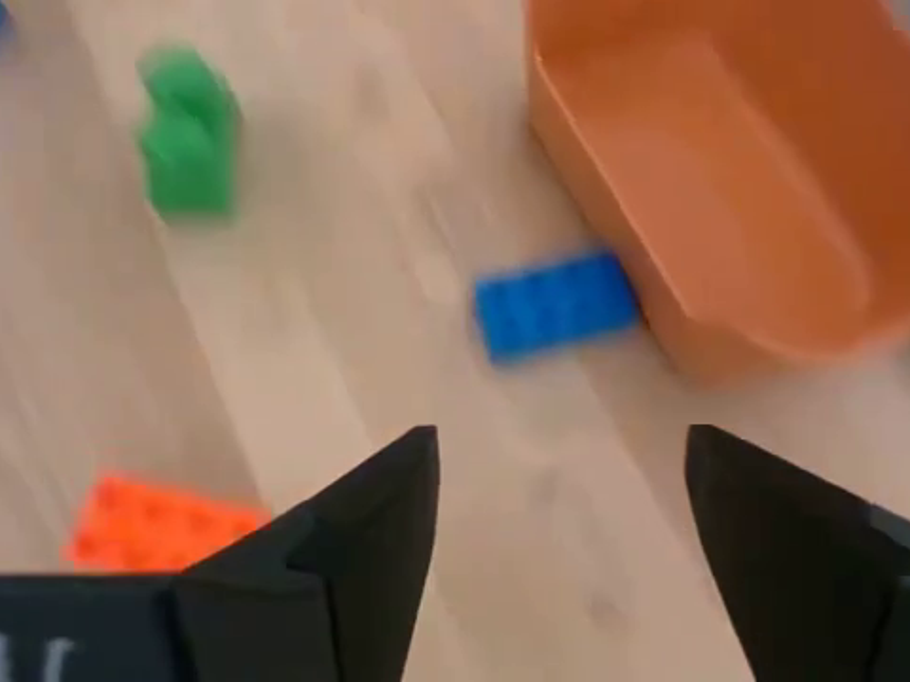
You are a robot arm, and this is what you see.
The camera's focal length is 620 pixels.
quick one: does the orange bin at x=812, y=201 move right or left to get to the orange block at x=150, y=529?
Options: left | right
left

Thinking about the orange block at x=150, y=529, would the orange bin at x=812, y=201 need to go farther away from the camera or closer to the camera to end up in the same spot?
Options: farther | closer
closer

On the image's horizontal axis, does the blue block at x=546, y=305 fall left or right of the orange bin at x=812, y=201?
Options: right | left
left

Determine whether the blue block at x=546, y=305 is down or up from the orange bin at x=812, y=201 in the image.
Options: up | down
down

